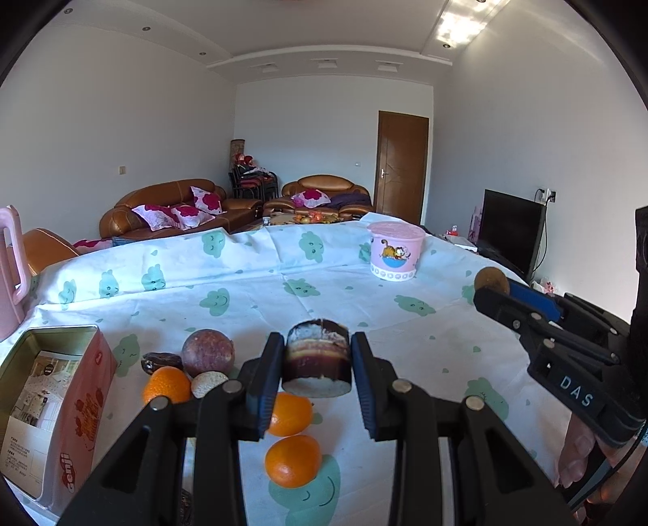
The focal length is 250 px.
Q1. distance from camera to the spot at 263,168 in cm?
A1. 377 cm

Q2. nearer the camera? the spot at 497,121 or the spot at 350,92
A2. the spot at 497,121

Q3. What's the distance from my viewpoint to the spot at 312,84 in cm?
A3. 338 cm

Q4. Please tell me the depth of the spot at 416,105 as seen from the camera. Use cm.
A4. 326 cm

Q5. I want to know how far the spot at 172,116 is from the camera. Use cm.
A5. 233 cm

Q6. How far into the scene is the spot at 303,291, counting from the camera in cm?
A6. 36 cm

